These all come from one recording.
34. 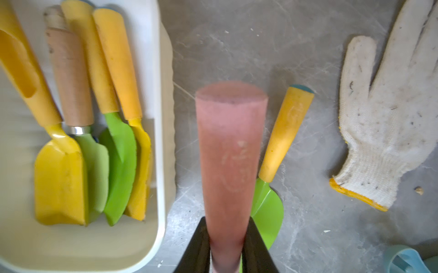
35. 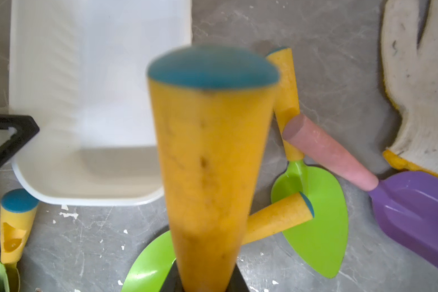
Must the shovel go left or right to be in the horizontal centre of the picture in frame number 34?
Right
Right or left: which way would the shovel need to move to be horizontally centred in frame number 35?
Left
